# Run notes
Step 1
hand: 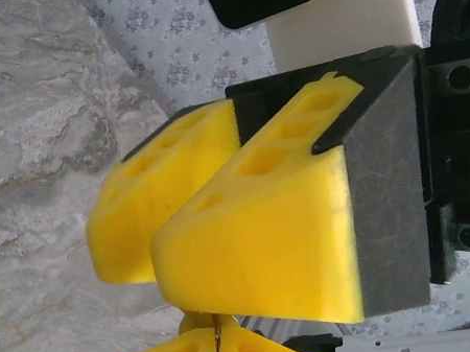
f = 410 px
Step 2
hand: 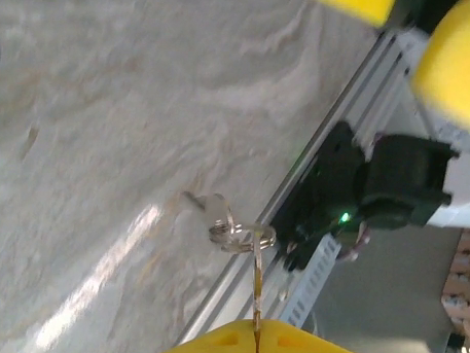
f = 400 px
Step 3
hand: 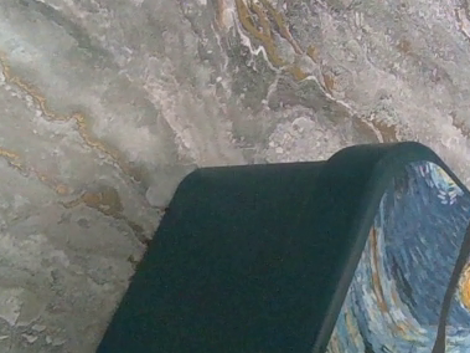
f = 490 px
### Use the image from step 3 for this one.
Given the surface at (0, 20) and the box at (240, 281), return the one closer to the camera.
The box at (240, 281), I think.

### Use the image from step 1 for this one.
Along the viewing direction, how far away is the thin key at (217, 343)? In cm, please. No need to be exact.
Roughly 8 centimetres from the viewpoint.

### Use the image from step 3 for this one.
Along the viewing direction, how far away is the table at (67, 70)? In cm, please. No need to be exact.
Close to 13 centimetres.

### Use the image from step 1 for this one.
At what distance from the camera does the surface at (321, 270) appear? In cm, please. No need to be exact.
Maybe 7 centimetres.

